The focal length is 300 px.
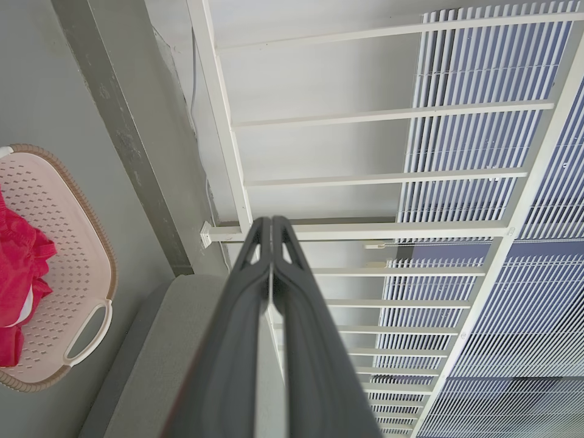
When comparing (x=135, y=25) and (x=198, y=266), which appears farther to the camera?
(x=198, y=266)

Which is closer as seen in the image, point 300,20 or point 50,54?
point 50,54

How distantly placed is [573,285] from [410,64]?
1.095 metres

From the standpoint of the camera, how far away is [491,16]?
68.2 centimetres

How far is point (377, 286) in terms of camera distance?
1.312m

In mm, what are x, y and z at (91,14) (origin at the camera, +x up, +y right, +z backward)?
(394, -384, -500)

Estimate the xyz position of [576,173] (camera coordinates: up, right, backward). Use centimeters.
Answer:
(14.3, 89.5, -97.5)

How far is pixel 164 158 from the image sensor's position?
77.6 centimetres

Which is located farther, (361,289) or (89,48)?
(361,289)

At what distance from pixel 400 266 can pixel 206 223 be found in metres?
0.753

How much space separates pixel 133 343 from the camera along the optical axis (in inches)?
24.29

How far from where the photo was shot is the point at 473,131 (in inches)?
32.57

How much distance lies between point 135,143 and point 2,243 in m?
0.396

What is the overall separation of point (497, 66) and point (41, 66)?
997mm

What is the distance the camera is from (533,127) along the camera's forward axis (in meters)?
0.812

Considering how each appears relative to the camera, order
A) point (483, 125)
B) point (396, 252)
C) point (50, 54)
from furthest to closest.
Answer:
point (396, 252) > point (483, 125) > point (50, 54)

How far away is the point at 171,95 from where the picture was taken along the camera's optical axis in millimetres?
831

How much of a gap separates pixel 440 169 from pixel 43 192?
0.945m

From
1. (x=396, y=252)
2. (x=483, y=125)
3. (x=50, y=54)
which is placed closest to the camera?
(x=50, y=54)

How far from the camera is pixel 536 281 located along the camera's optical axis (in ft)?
4.023

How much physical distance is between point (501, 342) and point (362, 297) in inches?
27.44

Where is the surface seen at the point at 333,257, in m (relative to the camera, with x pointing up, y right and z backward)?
(-0.158, 0.169, -1.272)

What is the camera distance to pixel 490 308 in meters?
1.317
